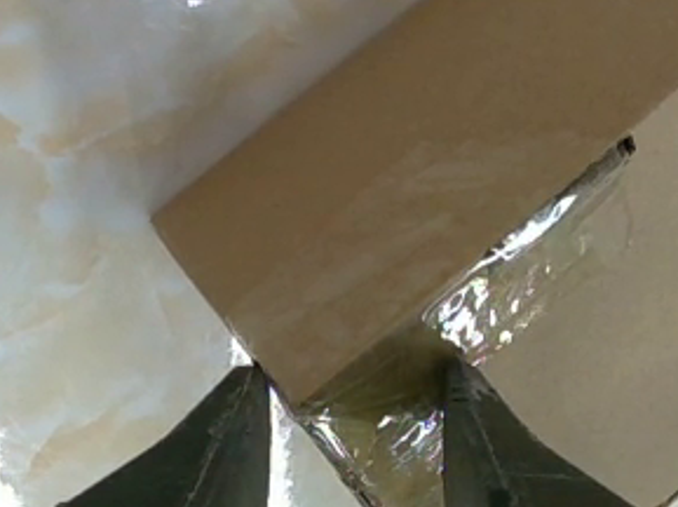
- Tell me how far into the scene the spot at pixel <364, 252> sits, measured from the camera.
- 5.7 inches.
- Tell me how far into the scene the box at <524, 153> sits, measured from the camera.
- 5.7 inches.
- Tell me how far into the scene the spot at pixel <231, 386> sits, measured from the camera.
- 5.2 inches.
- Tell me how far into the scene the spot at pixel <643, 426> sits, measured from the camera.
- 7.2 inches.
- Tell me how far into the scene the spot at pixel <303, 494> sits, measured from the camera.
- 9.4 inches.
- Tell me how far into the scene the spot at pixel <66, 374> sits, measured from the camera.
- 7.2 inches.
